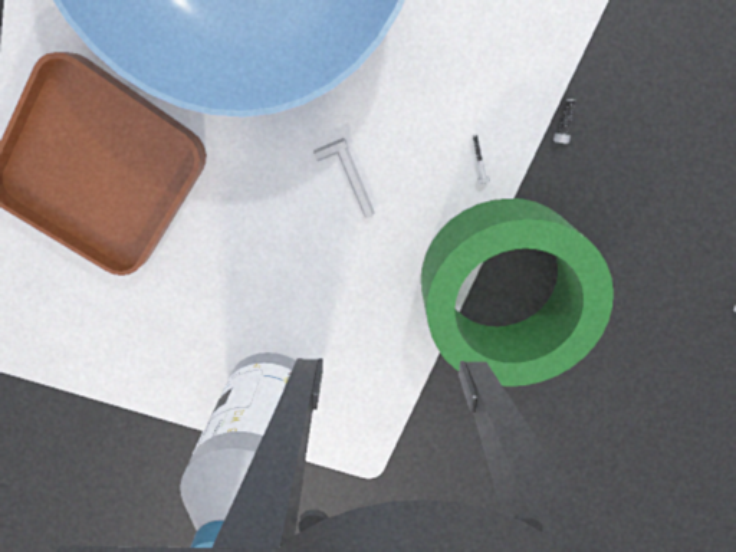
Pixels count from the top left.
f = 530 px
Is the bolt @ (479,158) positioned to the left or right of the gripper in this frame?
Right.
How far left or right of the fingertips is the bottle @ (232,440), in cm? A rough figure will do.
Left: 8 cm.
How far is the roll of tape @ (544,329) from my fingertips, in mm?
204 mm.
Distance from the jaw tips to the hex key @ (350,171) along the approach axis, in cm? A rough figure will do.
17 cm.
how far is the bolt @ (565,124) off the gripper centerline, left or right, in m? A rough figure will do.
Right: 0.11 m.
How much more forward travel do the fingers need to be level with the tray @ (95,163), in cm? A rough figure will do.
18 cm.
